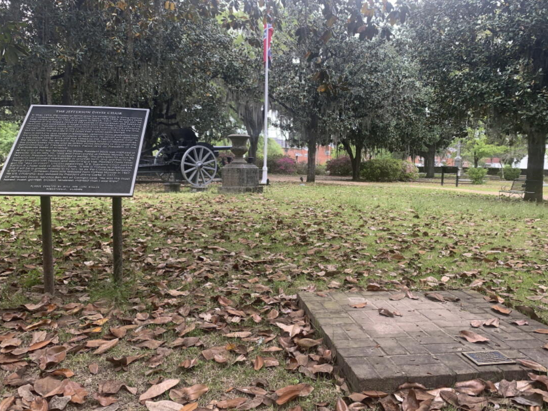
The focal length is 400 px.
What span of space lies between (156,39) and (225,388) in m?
13.2

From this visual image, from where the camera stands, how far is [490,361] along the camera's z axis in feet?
7.38

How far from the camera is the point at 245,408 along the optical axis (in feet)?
6.48

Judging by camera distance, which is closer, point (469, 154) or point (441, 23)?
point (441, 23)

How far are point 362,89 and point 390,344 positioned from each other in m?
17.2

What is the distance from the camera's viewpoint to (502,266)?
447cm

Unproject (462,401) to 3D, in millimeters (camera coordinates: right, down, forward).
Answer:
(948, 985, 1976)

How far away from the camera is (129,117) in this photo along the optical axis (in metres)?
3.80

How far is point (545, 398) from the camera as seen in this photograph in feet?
6.51

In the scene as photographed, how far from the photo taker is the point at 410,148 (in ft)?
94.8

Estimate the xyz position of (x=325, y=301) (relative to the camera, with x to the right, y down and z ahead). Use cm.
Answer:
(42, 78, 321)

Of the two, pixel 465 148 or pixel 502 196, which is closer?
pixel 502 196

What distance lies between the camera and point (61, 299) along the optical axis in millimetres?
3395

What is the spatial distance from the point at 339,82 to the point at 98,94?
1206 centimetres

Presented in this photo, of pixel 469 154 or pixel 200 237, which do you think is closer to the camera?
pixel 200 237

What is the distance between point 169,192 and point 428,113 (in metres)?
12.1

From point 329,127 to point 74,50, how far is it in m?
10.9

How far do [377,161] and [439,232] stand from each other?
19475mm

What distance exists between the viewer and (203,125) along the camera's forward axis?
2059cm

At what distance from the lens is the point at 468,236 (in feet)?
20.2

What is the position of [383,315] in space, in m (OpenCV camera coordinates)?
(0.81, 0.81, 2.93)

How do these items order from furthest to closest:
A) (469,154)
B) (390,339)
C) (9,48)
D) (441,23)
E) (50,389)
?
(469,154) → (441,23) → (9,48) → (390,339) → (50,389)

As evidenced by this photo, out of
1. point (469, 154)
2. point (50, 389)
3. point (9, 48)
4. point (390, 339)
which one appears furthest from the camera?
point (469, 154)
